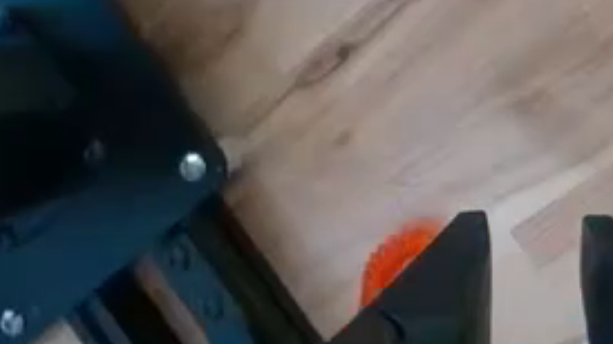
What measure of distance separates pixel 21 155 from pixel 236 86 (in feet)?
0.236

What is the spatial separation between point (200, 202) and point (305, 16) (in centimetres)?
7.1

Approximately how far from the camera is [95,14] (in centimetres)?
25.7

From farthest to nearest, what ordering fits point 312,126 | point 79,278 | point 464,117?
point 79,278
point 312,126
point 464,117

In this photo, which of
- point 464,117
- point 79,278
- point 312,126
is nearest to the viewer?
point 464,117

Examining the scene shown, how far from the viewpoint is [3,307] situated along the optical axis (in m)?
0.296

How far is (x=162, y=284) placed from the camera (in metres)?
0.287

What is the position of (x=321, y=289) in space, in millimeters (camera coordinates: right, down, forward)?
(6, 41, 266)

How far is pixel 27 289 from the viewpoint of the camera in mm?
290

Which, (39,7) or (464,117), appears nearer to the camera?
(464,117)

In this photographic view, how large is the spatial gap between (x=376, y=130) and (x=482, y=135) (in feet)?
0.119

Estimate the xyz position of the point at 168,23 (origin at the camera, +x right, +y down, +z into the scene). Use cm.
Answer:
(-4.7, -5.4, 27.1)

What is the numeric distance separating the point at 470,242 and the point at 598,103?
0.137m

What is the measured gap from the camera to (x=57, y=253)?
28.1cm

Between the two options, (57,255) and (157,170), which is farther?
(57,255)

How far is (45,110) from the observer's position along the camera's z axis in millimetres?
257

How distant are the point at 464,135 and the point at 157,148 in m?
0.102

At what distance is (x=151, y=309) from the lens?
290mm

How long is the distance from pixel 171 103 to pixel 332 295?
86 millimetres

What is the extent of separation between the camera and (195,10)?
10.43 inches

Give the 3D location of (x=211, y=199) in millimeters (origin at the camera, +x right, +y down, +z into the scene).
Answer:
(-32, 9, 270)

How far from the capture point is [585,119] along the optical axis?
20.9cm
